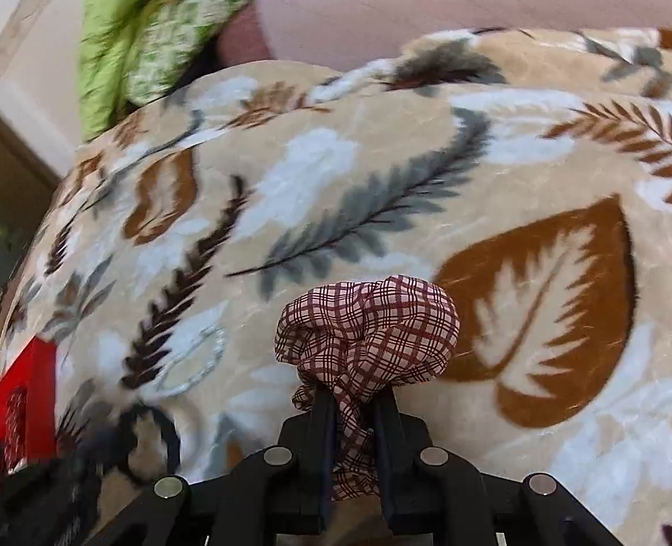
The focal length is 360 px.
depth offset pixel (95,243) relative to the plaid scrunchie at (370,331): 11.7 inches.
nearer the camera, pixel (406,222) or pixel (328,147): Pixel (406,222).
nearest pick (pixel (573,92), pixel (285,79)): Pixel (573,92).
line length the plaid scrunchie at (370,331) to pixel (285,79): 14.0 inches.
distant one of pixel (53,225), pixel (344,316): Pixel (53,225).
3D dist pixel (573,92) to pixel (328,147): 9.1 inches.
